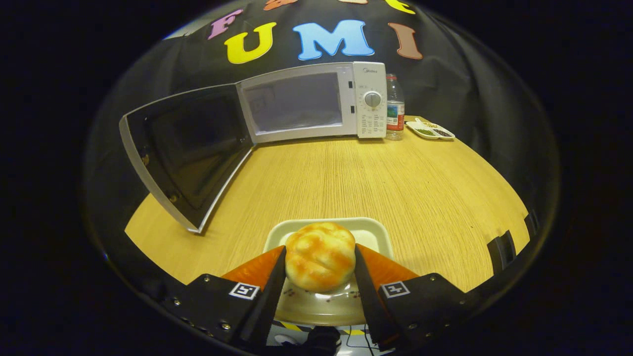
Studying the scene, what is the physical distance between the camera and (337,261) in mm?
111

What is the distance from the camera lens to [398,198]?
0.760ft

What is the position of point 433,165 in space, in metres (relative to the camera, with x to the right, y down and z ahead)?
(0.241, -0.046, 0.286)

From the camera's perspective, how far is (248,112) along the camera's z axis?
36.2 cm

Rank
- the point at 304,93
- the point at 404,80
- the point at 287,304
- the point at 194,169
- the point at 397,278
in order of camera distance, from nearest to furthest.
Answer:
the point at 397,278 → the point at 287,304 → the point at 194,169 → the point at 304,93 → the point at 404,80

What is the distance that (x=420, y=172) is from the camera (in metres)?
0.276

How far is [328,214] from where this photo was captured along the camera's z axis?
227 millimetres

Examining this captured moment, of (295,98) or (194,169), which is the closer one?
(194,169)

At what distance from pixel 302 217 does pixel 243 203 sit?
12.6 centimetres

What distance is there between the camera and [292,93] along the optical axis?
0.331m

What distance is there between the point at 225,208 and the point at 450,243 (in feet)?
1.227

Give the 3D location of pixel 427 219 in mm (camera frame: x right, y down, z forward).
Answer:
(149, 56, 187)

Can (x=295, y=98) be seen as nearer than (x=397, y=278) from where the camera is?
No

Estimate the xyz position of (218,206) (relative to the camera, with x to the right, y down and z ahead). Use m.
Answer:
(-0.206, 0.052, 0.277)

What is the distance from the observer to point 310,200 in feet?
0.844

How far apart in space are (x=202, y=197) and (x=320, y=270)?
0.830 feet

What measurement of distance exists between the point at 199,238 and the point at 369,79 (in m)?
0.500

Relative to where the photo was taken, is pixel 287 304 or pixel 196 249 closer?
pixel 287 304

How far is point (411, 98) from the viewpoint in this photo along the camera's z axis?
55.8 centimetres

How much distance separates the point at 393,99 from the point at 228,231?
1.584ft

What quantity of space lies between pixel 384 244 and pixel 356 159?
231mm

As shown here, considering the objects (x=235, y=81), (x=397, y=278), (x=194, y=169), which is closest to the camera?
(x=397, y=278)

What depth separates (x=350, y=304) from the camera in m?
0.116
